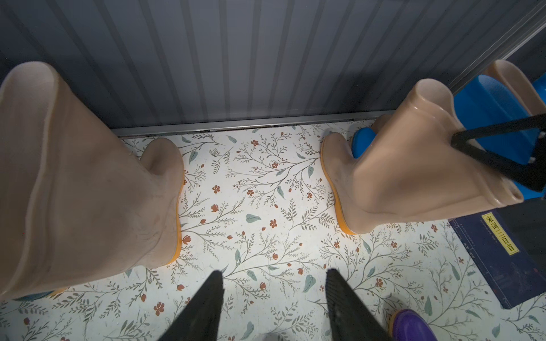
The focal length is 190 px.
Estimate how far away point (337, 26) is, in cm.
37.1
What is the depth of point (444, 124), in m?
0.23
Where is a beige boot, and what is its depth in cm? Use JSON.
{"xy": [412, 180], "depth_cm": 27.7}
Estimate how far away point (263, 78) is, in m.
0.43
